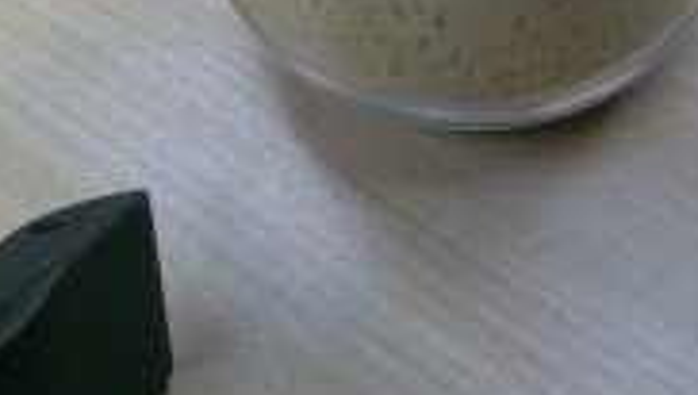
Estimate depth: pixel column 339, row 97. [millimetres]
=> It's roughly 137 millimetres from the lens.
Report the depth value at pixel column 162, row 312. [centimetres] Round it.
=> Depth: 10 centimetres.
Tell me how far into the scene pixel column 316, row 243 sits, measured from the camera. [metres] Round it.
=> Somewhere near 0.13 metres.
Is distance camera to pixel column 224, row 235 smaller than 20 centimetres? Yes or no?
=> yes
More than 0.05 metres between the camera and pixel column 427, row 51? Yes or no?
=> yes
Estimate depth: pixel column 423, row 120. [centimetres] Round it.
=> I'd estimate 12 centimetres.
